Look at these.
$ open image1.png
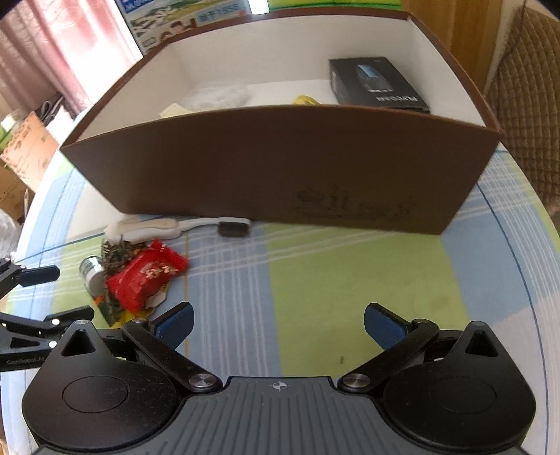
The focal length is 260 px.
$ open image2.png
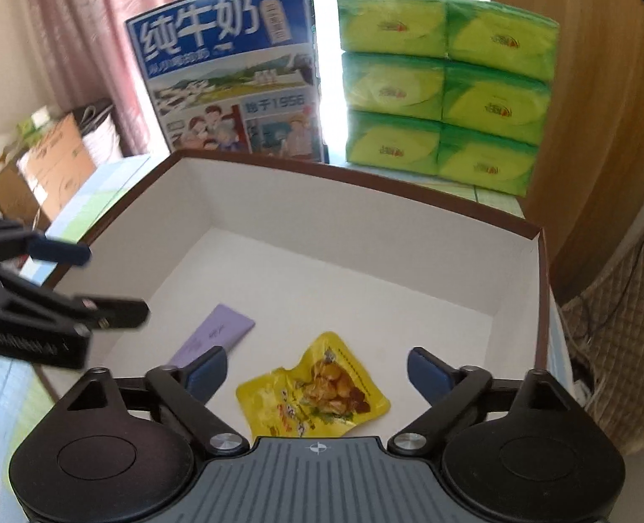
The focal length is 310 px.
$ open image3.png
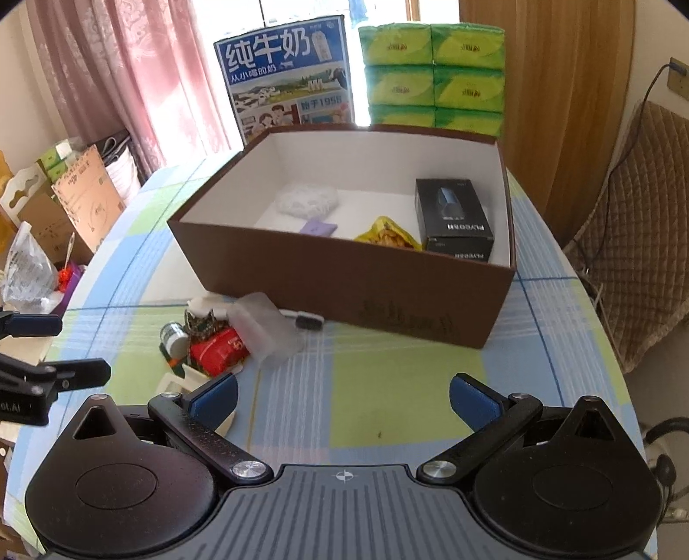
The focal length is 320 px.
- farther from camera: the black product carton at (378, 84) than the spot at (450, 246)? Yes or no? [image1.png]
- Yes.
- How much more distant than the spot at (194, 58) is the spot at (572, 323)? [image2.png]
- 11.4 in.
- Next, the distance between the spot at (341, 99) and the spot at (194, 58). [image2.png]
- 7.8 in.
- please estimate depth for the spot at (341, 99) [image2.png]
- 15.0 in.
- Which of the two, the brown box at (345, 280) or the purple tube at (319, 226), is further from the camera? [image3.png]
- The purple tube.
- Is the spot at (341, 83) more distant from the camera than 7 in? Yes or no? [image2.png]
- Yes.
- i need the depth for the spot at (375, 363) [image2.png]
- 9.9 in.
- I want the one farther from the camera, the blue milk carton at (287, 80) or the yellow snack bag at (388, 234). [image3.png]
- The blue milk carton.
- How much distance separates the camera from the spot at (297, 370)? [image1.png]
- 6.7 in.
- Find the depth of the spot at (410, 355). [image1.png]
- 2.6 in.
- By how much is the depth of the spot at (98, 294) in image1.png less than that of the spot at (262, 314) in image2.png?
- 2.8 in.
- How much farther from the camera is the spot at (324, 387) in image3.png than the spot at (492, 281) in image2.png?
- 2.6 in.
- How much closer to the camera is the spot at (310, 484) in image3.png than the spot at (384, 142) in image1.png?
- 2.9 in.
